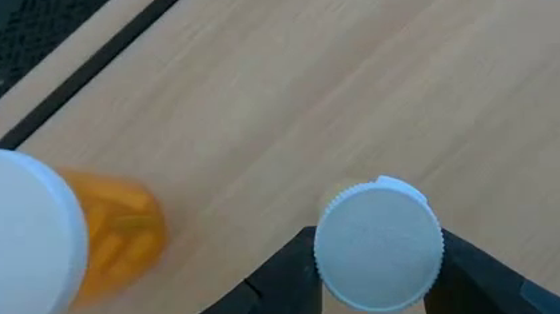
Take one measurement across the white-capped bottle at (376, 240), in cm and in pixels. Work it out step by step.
Physical span ≈ 2.7 cm
Edge pixels: (357, 185), (400, 308)
Span in the image = √((400 - 357)² + (308 - 185)²) = 130 px
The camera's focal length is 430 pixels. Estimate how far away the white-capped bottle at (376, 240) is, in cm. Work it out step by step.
Depth = focal length × physical span / span in the image = 430 × 2.7 / 130 = 8.9 cm
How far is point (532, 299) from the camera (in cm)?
6.7
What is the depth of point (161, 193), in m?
0.158
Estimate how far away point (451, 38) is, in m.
0.164
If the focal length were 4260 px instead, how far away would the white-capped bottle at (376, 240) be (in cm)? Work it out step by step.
Depth = focal length × physical span / span in the image = 4260 × 2.7 / 130 = 88.5 cm
